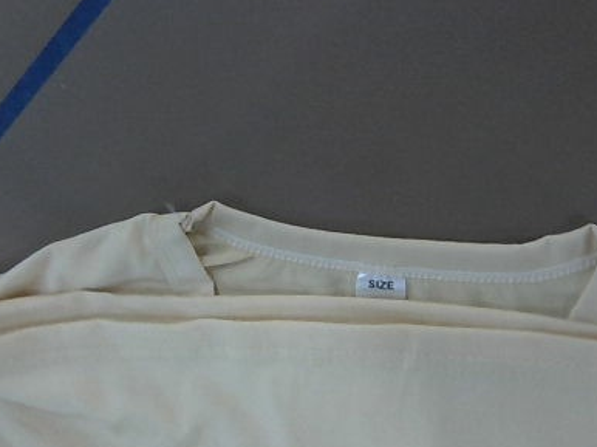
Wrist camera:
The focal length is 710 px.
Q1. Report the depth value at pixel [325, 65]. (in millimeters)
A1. 283 mm.

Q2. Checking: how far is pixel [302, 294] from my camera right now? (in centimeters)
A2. 30.7 cm.

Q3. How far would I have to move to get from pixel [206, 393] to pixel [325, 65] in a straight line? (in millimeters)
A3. 154 mm.

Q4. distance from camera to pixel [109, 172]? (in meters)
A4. 0.315 m.

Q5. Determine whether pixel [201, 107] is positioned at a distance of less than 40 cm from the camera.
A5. Yep.

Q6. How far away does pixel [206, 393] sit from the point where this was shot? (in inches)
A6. 12.8 in.

